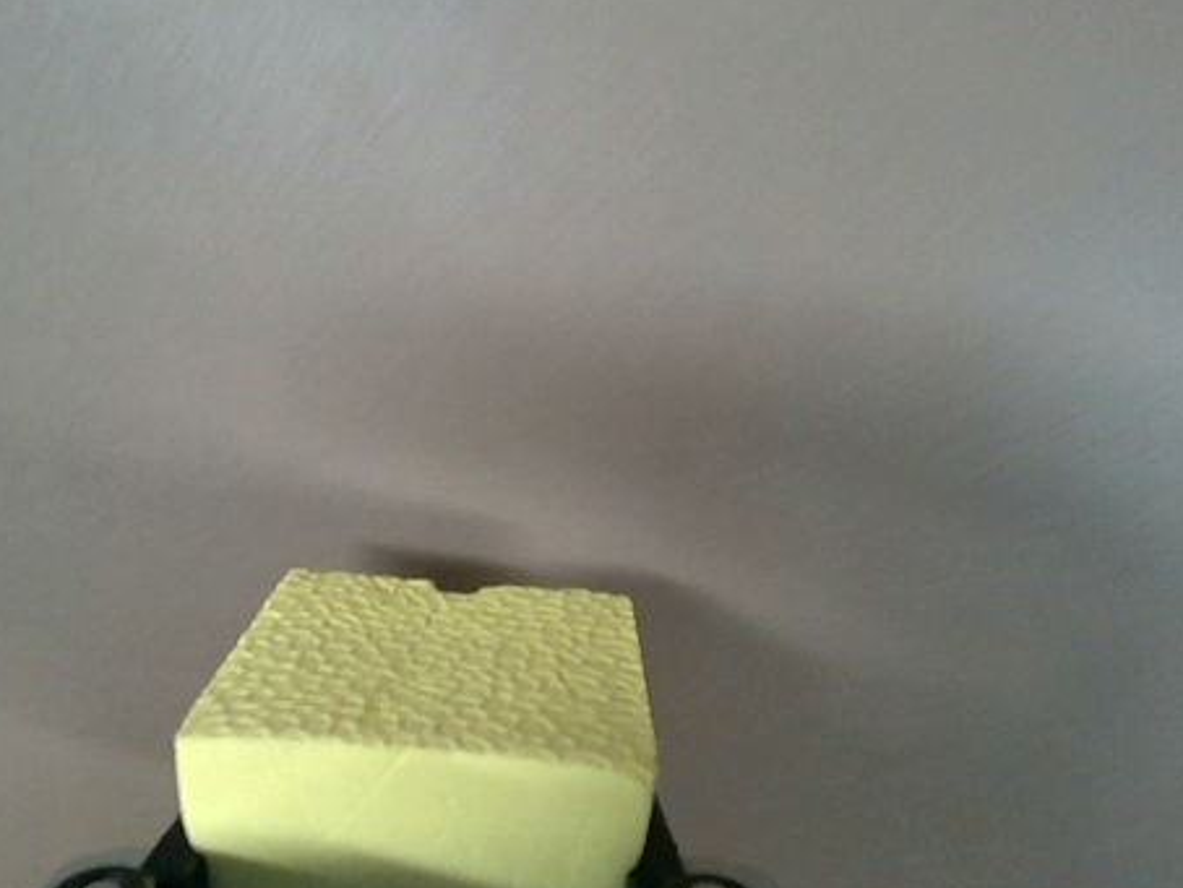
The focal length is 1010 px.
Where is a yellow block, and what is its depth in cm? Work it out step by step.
Position in the image: (415, 766)
Endpoints: (183, 818), (647, 818)
Size in the image = 647 - 183 = 464 px
Real size ≈ 5.8 cm
Distance from the camera = focal length · real size / size in the image = 1010 · 5.8 / 464 = 12.6 cm
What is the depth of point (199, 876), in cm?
12.5
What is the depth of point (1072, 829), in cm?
21.1
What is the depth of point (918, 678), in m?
0.21
